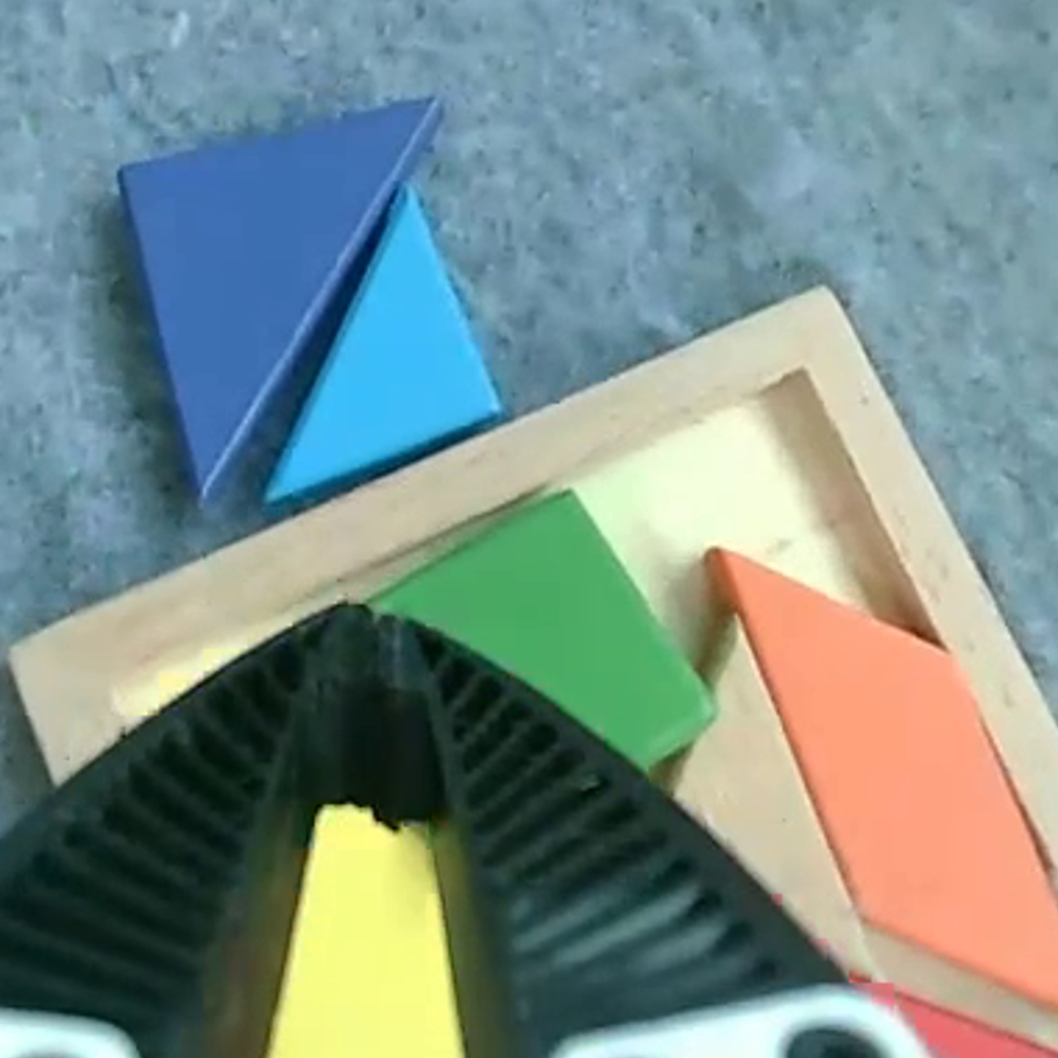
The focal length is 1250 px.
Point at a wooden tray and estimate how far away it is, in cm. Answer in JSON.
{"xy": [755, 444], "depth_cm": 17.5}
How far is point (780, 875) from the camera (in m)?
0.157
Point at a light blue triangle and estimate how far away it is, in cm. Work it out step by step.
Location: (405, 382)
Edge pixels: (336, 342), (495, 414)
Span in pixels = √((495 - 336)² + (414 - 342)²) = 175 px
Real span ≈ 2.3 cm
Depth = focal length · real span / span in pixels = 1250 · 2.3 / 175 = 16.4 cm
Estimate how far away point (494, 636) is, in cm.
15.9
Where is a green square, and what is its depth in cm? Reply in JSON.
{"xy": [541, 597], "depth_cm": 16.0}
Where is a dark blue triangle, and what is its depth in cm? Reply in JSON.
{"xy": [249, 229], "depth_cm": 16.9}
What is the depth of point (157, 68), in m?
0.183
